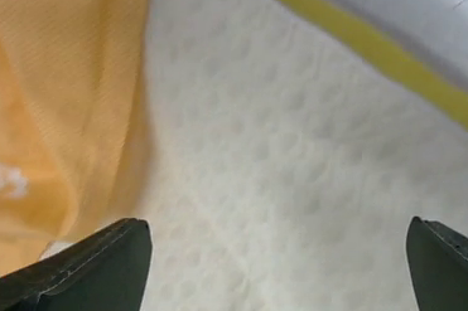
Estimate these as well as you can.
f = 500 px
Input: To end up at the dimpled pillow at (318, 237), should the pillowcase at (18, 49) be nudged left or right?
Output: Right
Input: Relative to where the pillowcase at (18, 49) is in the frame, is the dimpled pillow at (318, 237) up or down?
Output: Down
